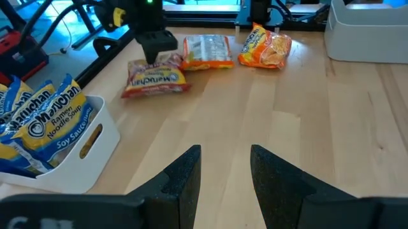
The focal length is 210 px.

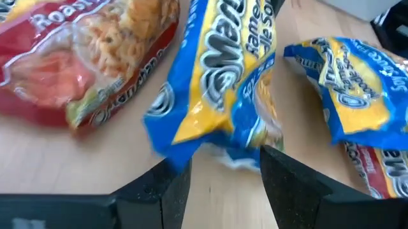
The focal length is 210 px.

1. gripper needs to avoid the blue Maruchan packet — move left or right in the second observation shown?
Left
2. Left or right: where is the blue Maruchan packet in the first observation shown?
Left
